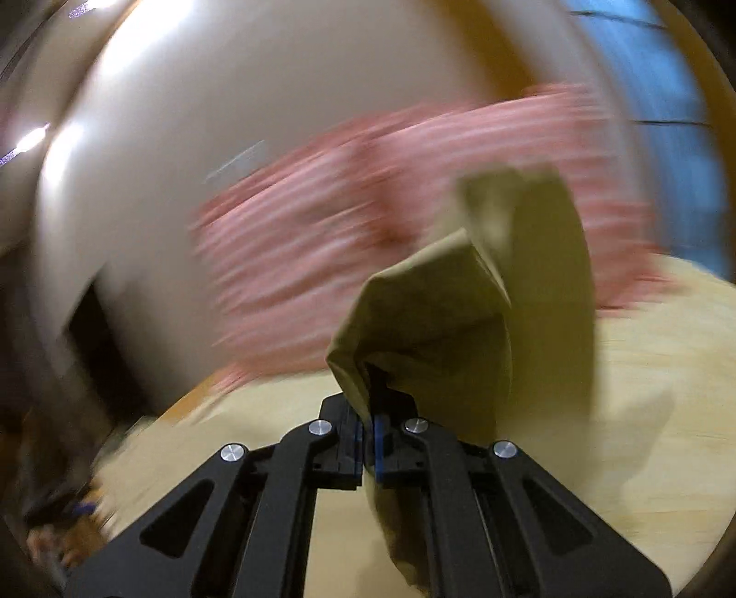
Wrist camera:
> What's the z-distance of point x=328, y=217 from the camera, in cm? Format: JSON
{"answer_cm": 47.9}
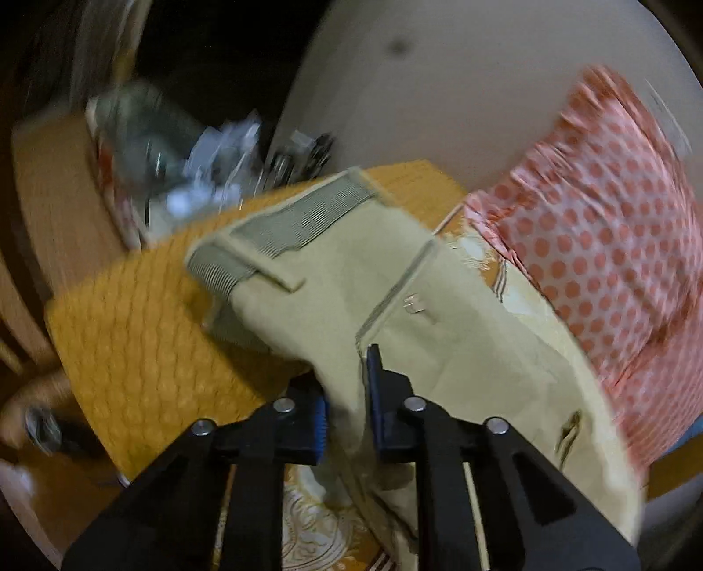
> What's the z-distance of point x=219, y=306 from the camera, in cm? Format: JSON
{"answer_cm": 12.1}
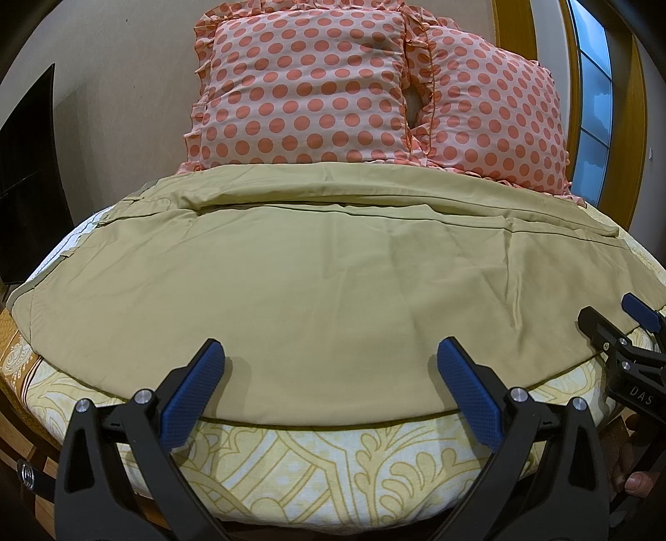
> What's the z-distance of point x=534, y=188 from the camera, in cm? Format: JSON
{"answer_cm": 43.1}
